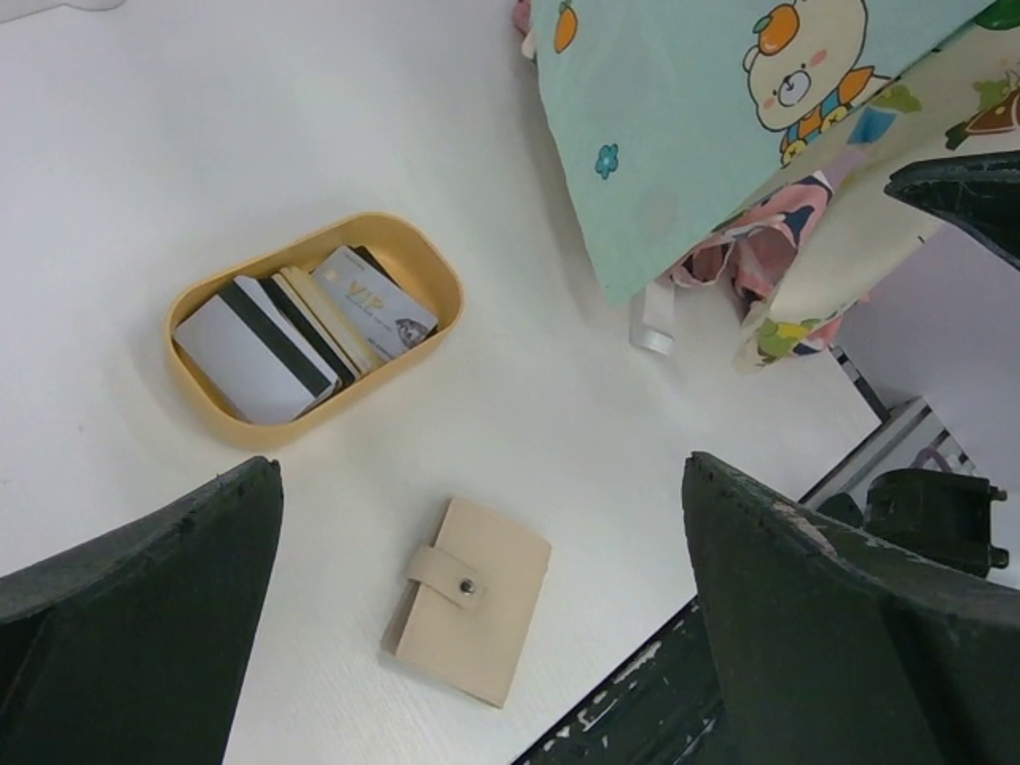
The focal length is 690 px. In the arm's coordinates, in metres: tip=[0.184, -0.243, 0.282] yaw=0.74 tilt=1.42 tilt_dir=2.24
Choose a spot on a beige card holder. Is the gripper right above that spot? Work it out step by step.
Beige card holder: pixel (480, 569)
Spot straight below the gripper: (276, 652)
Offset right in the image ≈ 0.109 m
Offset up in the image ≈ 0.051 m
Image right, in the arm's axes = (cos(yaw), sin(yaw)) = (cos(0.74), sin(0.74)) = (0.738, 0.674)
Image up, in the arm's axes = (-sin(yaw), cos(yaw)) = (-0.674, 0.738)
Move = offset right × image right + offset up × image up = 0.109 × (0.738, 0.674) + 0.051 × (-0.674, 0.738) = (0.046, 0.111) m
Target = tip + move = (0.184, -0.243) + (0.046, 0.111) = (0.230, -0.132) m
Length of the move = √(0.046² + 0.111²) = 0.120 m
Lined up (within 0.02 m)? 0.120 ≥ 0.02, so no
